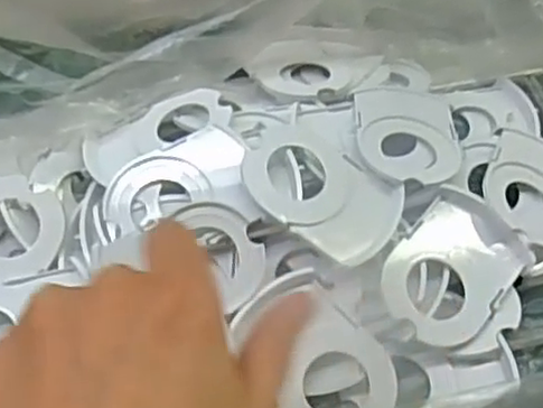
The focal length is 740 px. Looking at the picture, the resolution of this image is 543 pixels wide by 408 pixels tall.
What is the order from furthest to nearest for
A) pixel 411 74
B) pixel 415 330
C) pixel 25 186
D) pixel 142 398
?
pixel 411 74
pixel 25 186
pixel 415 330
pixel 142 398

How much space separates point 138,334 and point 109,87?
0.237 m

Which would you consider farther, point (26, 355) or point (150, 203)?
point (150, 203)

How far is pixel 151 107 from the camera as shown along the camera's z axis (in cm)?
41.0

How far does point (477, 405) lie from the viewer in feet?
1.071

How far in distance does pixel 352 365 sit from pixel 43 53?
252mm

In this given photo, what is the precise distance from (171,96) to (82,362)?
23.4 centimetres

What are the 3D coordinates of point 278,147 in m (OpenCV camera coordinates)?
(0.003, -0.028, 0.362)

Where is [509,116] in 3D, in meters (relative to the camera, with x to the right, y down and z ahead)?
(0.142, -0.052, 0.435)

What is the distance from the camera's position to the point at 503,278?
0.358 m

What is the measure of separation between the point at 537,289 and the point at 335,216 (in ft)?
0.359

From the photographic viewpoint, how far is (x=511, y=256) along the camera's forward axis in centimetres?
36.4

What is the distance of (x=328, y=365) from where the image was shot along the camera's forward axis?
13.36 inches

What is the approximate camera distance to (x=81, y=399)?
0.191 meters

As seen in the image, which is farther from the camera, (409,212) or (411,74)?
(411,74)

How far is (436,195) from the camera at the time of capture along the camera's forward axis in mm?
368

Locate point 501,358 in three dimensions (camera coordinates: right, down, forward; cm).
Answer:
(10.8, 7.3, 34.5)

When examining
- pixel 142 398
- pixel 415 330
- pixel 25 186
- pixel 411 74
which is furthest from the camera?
pixel 411 74

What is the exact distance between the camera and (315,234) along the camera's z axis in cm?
35.2

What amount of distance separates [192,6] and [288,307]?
206 mm

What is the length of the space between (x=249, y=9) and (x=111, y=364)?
9.87 inches

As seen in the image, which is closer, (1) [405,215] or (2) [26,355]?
(2) [26,355]

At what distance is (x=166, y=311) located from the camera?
20.9 cm
